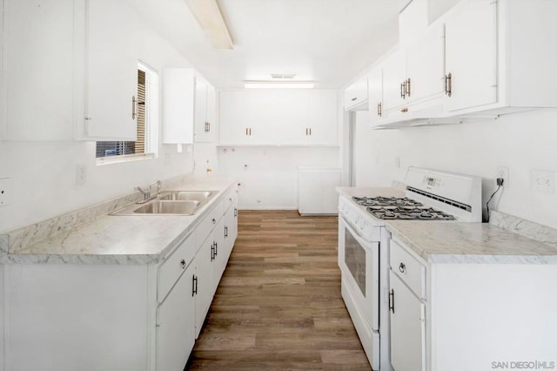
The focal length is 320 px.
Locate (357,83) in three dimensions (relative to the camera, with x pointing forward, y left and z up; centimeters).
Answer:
(322, -79, 102)

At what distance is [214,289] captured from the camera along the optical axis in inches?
106

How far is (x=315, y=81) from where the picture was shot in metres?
5.44

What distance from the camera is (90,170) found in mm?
2016

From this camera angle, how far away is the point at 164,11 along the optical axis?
266 centimetres

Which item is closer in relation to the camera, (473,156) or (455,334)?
(455,334)

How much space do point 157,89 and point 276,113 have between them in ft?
11.1

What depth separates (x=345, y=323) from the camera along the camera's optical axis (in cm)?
244

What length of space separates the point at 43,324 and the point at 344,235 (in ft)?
6.87

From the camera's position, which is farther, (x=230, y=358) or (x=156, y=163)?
(x=156, y=163)

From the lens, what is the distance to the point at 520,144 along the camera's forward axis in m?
1.64

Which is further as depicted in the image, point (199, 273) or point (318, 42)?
point (318, 42)

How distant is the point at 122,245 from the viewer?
1.46 meters

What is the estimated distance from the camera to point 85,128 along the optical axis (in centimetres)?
148

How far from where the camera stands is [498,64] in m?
1.35

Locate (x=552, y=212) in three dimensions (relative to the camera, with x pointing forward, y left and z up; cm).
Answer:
(147, -124, -12)

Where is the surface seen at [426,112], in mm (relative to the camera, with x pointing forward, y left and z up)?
(1812, -831, 407)

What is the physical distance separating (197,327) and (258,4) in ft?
7.97

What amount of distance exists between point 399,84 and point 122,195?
7.14 feet

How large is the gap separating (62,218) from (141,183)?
112 centimetres

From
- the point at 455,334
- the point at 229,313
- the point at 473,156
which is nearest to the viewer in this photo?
the point at 455,334

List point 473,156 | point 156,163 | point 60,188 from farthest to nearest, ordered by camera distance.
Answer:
1. point 156,163
2. point 473,156
3. point 60,188

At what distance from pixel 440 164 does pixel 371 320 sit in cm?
130
